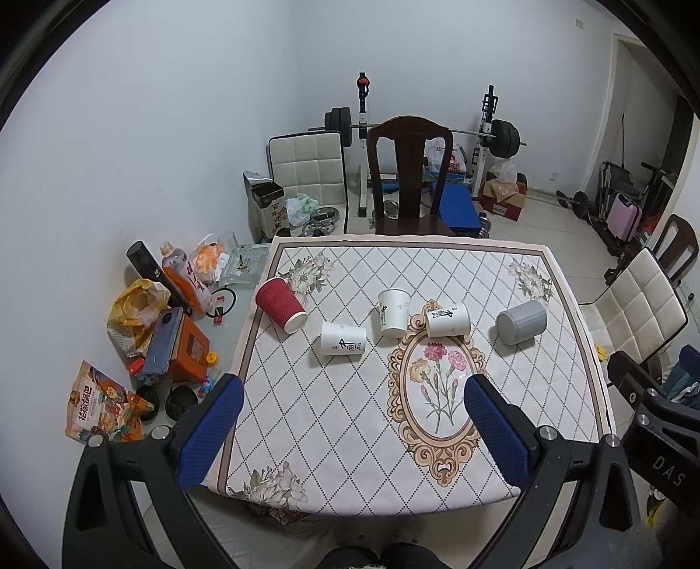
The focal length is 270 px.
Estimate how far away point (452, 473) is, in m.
0.395
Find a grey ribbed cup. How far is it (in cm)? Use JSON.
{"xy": [521, 321], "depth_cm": 49.7}
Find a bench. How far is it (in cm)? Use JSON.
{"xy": [350, 459], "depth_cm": 43.2}
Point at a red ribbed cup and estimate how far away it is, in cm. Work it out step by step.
Location: (280, 303)
Opposite edges: (263, 283), (301, 328)
Apparent size = sqrt((301 - 263)^2 + (328 - 283)^2) = 59 px
Actual size: about 13.4 cm
Distance = focal length * actual size / apparent size = 270 * 13.4 / 59 = 61.3 cm
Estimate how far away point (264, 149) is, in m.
1.240
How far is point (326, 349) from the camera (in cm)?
52.6
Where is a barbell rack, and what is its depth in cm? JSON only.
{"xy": [363, 109], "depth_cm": 167.2}
